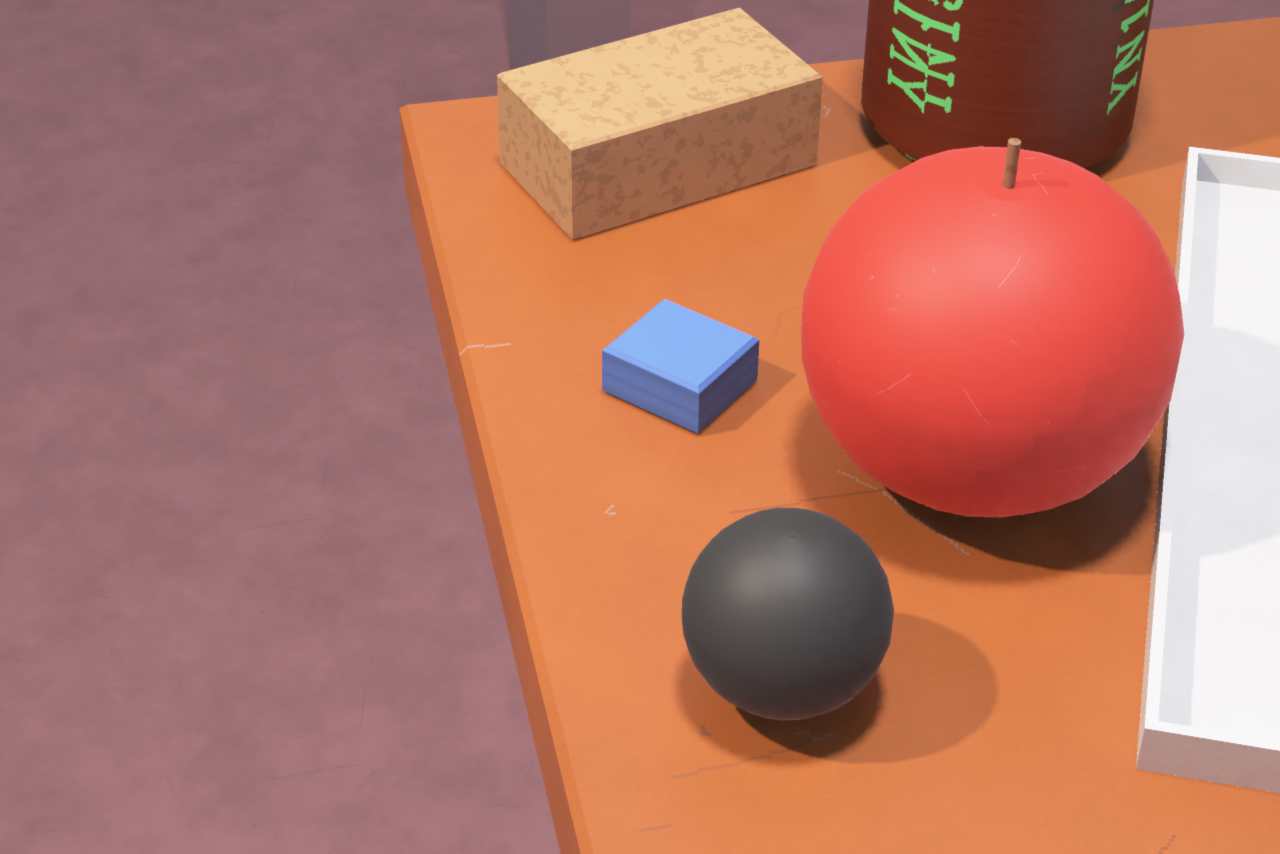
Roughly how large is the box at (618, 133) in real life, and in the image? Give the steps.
True span ≈ 8.3 cm
Edges: (503, 165), (822, 78)
Apparent span = √((822 - 503)² + (165 - 78)²) = 331 px
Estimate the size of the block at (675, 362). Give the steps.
True span ≈ 3.0 cm
Edges: (619, 337), (742, 392)
Apparent span = √((742 - 619)² + (392 - 337)²) = 135 px
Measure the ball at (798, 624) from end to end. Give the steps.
True span ≈ 3.9 cm
Edges: (712, 538), (862, 688)
Apparent span = √((862 - 712)² + (688 - 538)²) = 212 px
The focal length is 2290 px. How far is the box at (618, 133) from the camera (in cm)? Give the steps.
Distance = focal length · true span / apparent span = 2290 · 8.3 / 331 = 57.4 cm
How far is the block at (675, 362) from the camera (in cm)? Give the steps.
Distance = focal length · true span / apparent span = 2290 · 3.0 / 135 = 50.9 cm
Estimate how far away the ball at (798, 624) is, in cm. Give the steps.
Distance = focal length · true span / apparent span = 2290 · 3.9 / 212 = 42.1 cm
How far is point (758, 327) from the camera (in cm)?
53.4
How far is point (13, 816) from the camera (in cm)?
164.0
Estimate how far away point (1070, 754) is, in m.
0.431
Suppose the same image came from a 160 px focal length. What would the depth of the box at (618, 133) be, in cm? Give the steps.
Distance = focal length · true span / apparent span = 160 · 8.3 / 331 = 4.0 cm
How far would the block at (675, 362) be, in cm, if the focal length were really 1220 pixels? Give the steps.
Distance = focal length · true span / apparent span = 1220 · 3.0 / 135 = 27.1 cm
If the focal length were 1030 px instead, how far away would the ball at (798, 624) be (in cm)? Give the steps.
Distance = focal length · true span / apparent span = 1030 · 3.9 / 212 = 18.9 cm
